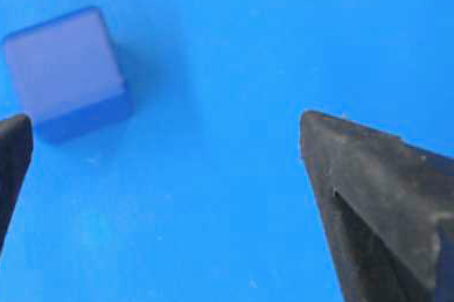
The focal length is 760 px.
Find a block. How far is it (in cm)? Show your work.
Location: (67, 74)
Edge pixels: (18, 94), (118, 58)
Apparent size = sqrt((118 - 18)**2 + (94 - 58)**2) = 106 px
Physical size ~ 3.9 cm
Depth = focal length * physical size / apparent size = 760 * 3.9 / 106 = 28.0 cm
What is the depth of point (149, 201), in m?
0.32
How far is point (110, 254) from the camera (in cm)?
31.1
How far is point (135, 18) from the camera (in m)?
0.33
